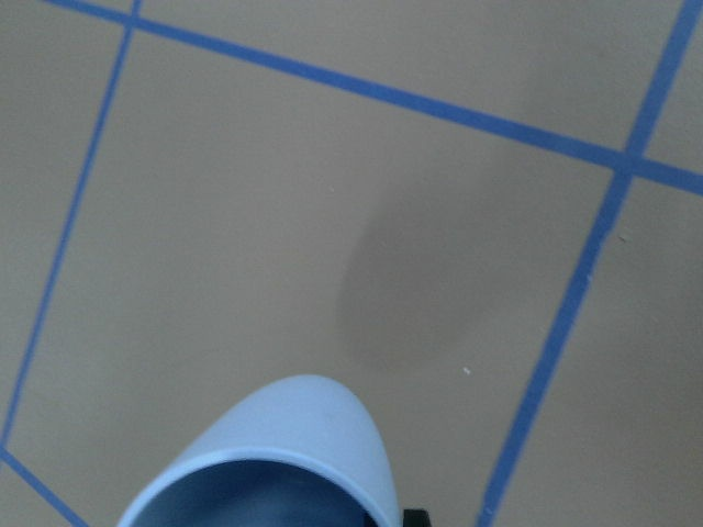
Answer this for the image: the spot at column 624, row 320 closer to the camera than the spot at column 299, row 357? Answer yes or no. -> Yes
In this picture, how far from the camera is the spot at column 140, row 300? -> 0.407 metres
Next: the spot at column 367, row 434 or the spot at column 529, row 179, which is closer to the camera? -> The spot at column 367, row 434
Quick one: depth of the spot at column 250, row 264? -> 0.366 metres
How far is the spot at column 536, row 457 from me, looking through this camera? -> 0.283 metres
